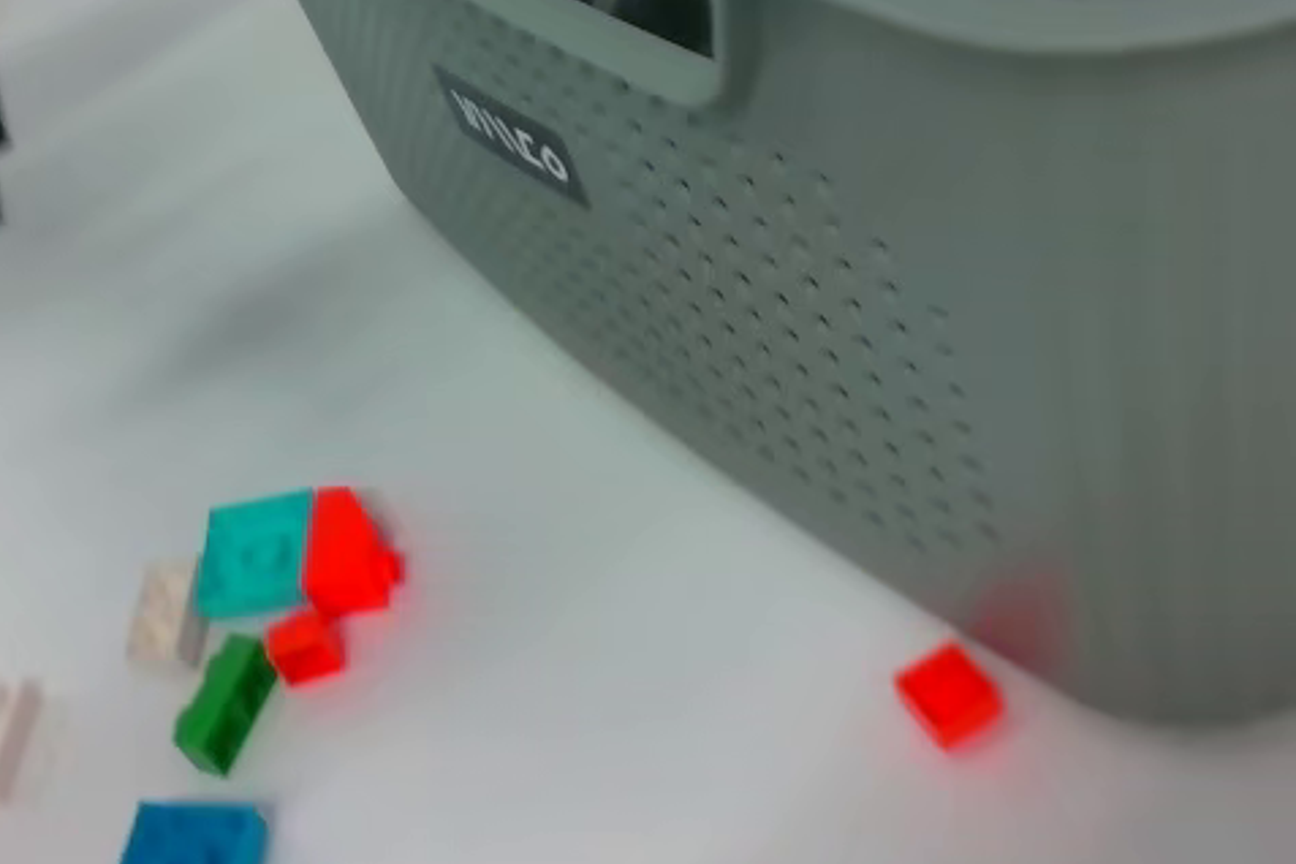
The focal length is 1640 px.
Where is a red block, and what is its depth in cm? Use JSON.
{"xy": [955, 702], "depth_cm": 34.5}
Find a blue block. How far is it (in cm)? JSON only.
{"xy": [194, 854], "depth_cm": 38.1}
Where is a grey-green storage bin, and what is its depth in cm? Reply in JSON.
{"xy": [936, 254], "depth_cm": 26.0}
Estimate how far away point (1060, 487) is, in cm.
28.2
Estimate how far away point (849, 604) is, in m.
0.379
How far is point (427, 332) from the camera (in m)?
0.495
